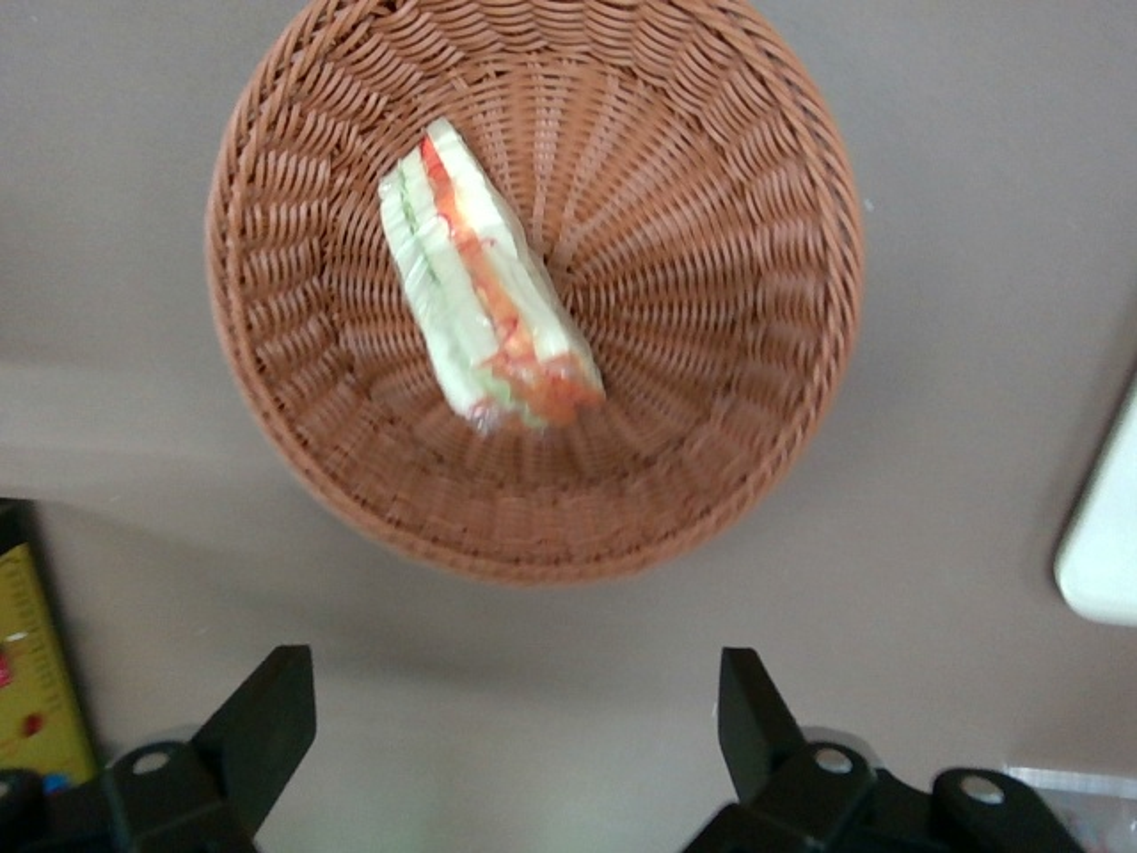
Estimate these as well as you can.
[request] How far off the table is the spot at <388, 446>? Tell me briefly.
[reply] Relative to the table, the height of the spot at <388, 446> is 0.9 inches.
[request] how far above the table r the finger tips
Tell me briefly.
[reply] The tool tip's height over the table is 9.0 inches.
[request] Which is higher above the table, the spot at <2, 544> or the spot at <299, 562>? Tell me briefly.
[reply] The one that's higher is the spot at <2, 544>.
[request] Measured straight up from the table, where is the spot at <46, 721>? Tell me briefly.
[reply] The spot at <46, 721> is 1.5 inches above the table.
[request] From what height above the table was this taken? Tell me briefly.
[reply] The lens's height over the table is 14.2 inches.
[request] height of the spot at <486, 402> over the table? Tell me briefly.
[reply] The spot at <486, 402> is 4.8 inches above the table.
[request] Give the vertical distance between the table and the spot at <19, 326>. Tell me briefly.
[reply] Relative to the table, the height of the spot at <19, 326> is 0.0 inches.
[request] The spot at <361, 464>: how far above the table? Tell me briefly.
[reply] Relative to the table, the height of the spot at <361, 464> is 1.5 inches.
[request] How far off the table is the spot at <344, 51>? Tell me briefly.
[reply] Relative to the table, the height of the spot at <344, 51> is 1.8 inches.
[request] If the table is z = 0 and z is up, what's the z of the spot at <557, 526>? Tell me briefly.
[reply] Measured up from the table, the spot at <557, 526> is at 1.4 inches.
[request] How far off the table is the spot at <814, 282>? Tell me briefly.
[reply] Relative to the table, the height of the spot at <814, 282> is 1.7 inches.
